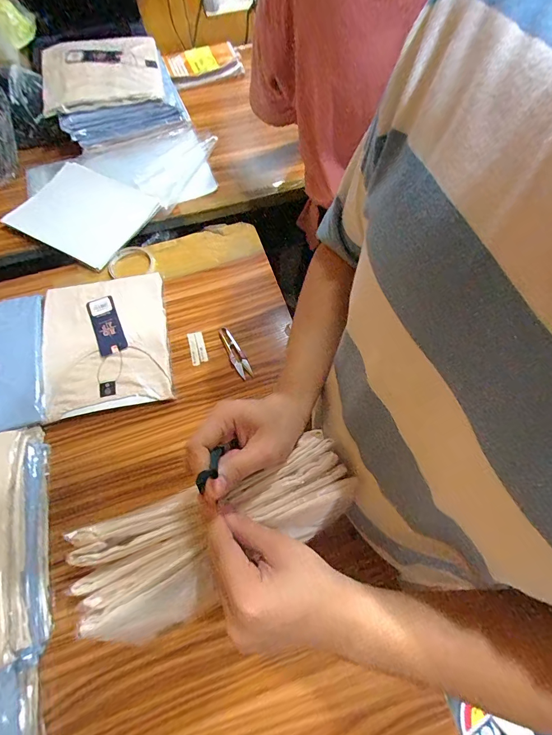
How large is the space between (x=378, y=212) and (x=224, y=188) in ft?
2.06

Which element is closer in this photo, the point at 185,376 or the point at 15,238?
the point at 185,376

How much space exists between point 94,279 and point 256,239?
0.32 m

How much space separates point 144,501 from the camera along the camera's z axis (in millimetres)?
515

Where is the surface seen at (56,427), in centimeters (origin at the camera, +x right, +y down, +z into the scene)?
(-34.8, 9.4, 55.8)

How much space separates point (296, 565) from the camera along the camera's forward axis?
287mm

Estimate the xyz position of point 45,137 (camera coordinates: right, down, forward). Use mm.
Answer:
(-502, -499, 751)

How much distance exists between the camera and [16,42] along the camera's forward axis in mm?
691

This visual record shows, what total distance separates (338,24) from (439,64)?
1.061 feet

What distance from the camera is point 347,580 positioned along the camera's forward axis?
11.62 inches

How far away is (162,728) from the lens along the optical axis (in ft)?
1.37

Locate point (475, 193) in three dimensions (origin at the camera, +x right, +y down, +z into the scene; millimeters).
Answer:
(103, -90, 182)

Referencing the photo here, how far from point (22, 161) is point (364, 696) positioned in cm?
113.7

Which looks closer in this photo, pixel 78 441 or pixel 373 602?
pixel 373 602

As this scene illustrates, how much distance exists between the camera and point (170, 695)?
0.43 m

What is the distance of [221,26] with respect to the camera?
97.9cm

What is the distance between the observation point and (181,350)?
0.61 meters

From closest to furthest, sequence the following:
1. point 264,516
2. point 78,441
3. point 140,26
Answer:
1. point 264,516
2. point 78,441
3. point 140,26

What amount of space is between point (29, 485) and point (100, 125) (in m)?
0.74

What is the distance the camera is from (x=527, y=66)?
0.17 m

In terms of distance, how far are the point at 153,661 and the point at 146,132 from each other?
975 millimetres

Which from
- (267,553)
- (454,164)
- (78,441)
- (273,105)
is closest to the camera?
(454,164)

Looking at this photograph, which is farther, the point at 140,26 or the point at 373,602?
the point at 140,26
